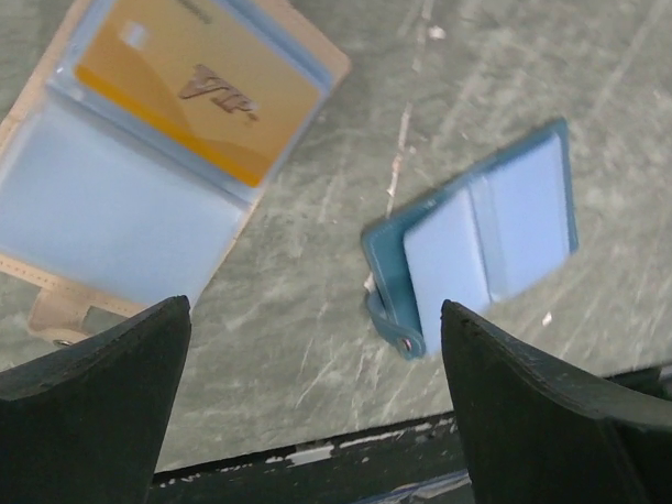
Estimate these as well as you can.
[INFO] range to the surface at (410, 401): 34.3 centimeters.
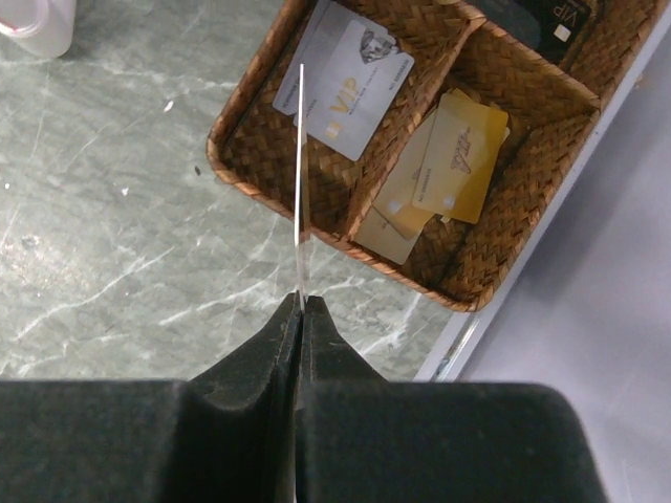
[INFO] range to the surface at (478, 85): 33.2 centimeters.
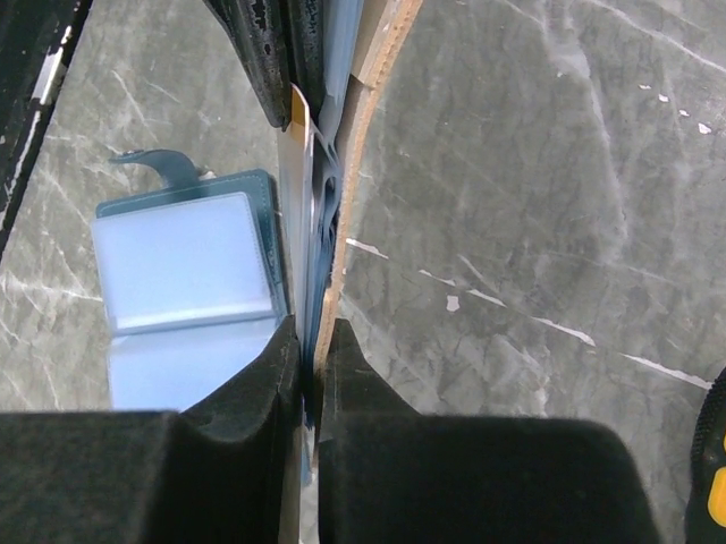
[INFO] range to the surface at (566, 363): 22.3 centimeters.
